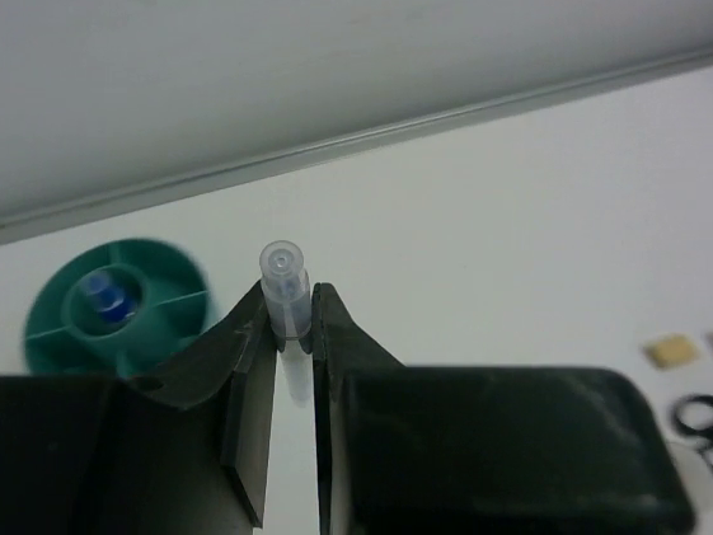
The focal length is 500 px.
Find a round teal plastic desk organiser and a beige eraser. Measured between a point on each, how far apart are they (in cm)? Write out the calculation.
Round teal plastic desk organiser: pixel (177, 323), depth ≈ 41.3 cm
Beige eraser: pixel (669, 351), depth ≈ 43.3 cm
Gap across the image ≈ 42.8 cm
Depth gap = 43.3 - 41.3 = 2.0 cm
Straight-line distance = √(gap across the image² + depth gap²) = √(42.8² + 2.0²) = 42.8 cm
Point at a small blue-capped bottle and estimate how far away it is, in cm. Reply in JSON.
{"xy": [104, 294], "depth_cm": 34.3}
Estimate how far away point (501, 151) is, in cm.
59.8
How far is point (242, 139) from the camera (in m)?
0.631
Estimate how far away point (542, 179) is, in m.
0.570
